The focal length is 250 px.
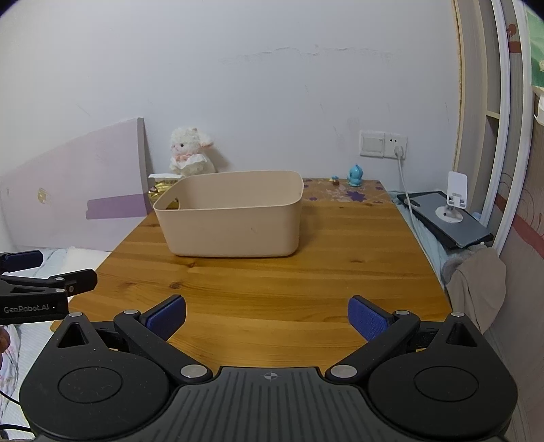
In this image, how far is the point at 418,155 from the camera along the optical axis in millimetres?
757

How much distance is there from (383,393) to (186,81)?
0.925 meters

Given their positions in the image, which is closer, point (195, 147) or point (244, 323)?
point (244, 323)

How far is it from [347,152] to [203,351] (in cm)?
73.6

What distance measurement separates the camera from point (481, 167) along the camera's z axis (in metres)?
0.685

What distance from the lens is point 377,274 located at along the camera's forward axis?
426 millimetres

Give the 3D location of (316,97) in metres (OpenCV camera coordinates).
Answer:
(0.139, -0.443, 0.707)

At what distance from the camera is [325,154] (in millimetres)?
808

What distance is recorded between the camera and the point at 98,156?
0.808m

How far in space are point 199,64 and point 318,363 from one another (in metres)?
0.877

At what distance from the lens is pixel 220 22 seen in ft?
1.920

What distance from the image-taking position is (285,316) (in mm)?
365

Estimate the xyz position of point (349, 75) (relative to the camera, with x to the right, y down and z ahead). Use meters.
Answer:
(0.241, -0.509, 0.651)

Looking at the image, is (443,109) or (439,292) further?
(443,109)

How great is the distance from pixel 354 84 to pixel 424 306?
0.674 metres

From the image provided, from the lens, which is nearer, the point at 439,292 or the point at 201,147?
the point at 439,292

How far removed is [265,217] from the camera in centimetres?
42.2

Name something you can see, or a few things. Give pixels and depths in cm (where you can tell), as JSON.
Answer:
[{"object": "cable", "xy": [398, 150]}, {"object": "lamb", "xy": [190, 150], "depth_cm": 74.1}, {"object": "white phone stand", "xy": [452, 218], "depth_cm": 63.5}]
